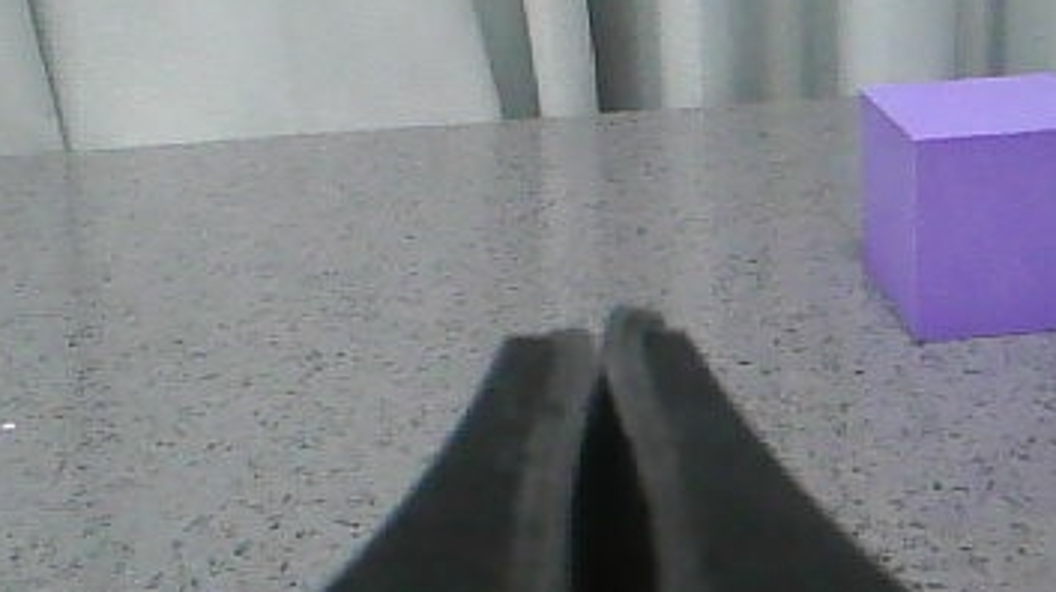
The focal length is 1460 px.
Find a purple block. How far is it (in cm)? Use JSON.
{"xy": [997, 183], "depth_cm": 40.2}
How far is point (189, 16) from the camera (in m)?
0.66
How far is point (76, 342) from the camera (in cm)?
45.4
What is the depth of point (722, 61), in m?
0.69
